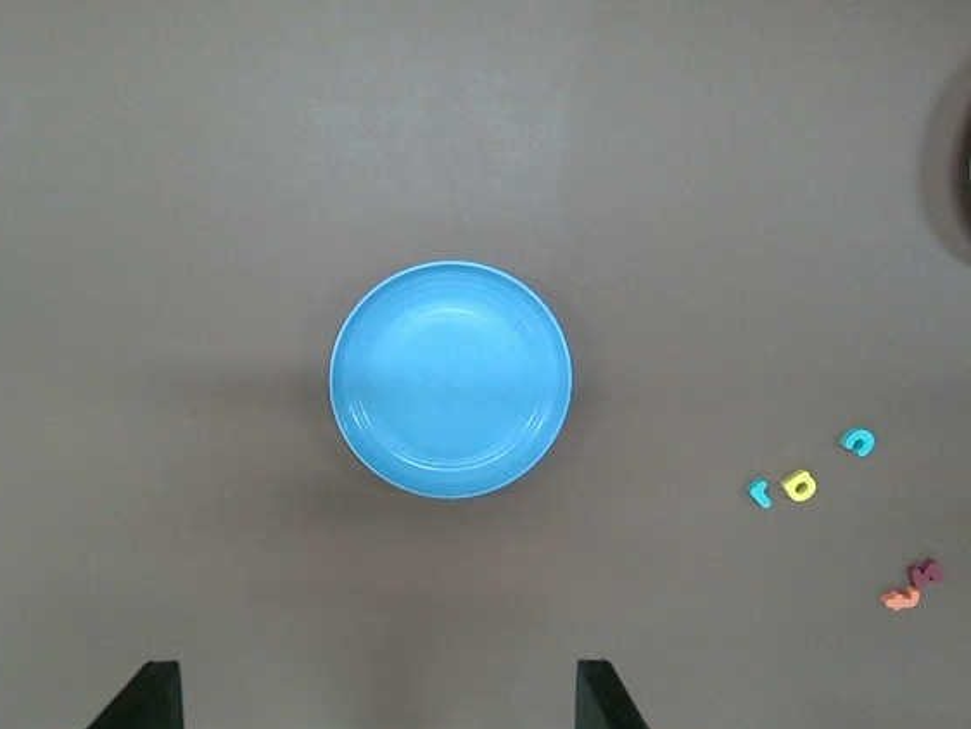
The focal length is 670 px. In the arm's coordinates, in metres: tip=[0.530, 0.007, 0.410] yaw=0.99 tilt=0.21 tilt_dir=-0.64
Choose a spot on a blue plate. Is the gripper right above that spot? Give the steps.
Blue plate: pixel (450, 367)
Going straight down, the gripper lands at: (415, 352)
Offset right in the image ≈ 0.028 m
Offset up in the image ≈ -0.012 m
Image right, in the arm's axes = (cos(yaw), sin(yaw)) = (cos(0.99), sin(0.99)) = (0.549, 0.836)
Image up, in the arm's axes = (-sin(yaw), cos(yaw)) = (-0.836, 0.549)
Move = offset right × image right + offset up × image up = 0.028 × (0.549, 0.836) + (-0.012) × (-0.836, 0.549) = (0.025, 0.017) m
Target = tip + move = (0.530, 0.007) + (0.025, 0.017) = (0.555, 0.024) m
Distance to move = √(0.025² + 0.017²) = 0.030 m
Lined up (within 0.02 m)? 0.030 ≥ 0.02, so no
